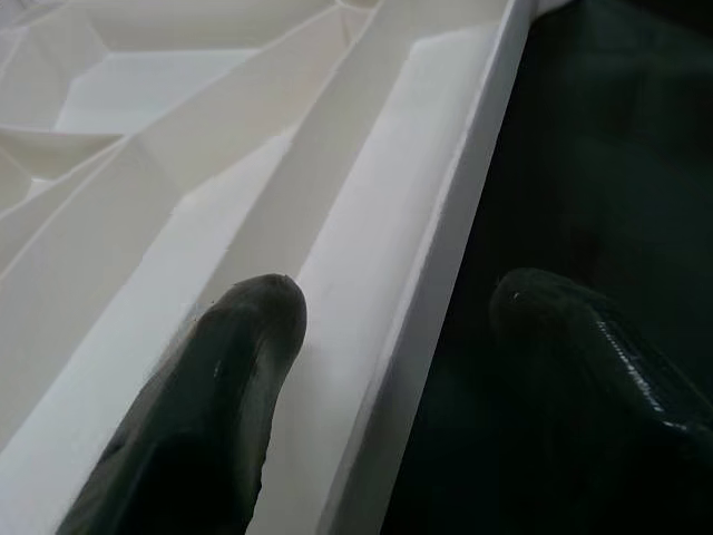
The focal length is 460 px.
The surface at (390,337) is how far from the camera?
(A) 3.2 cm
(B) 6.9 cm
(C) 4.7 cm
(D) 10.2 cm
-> D
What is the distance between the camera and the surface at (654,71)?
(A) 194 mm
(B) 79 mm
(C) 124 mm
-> A
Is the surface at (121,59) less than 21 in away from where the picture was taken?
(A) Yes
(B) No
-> A
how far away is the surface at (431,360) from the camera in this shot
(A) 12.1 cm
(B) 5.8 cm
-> A
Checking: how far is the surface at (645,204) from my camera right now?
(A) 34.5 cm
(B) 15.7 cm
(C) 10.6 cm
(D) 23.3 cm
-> B
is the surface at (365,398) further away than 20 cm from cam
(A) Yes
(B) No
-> B
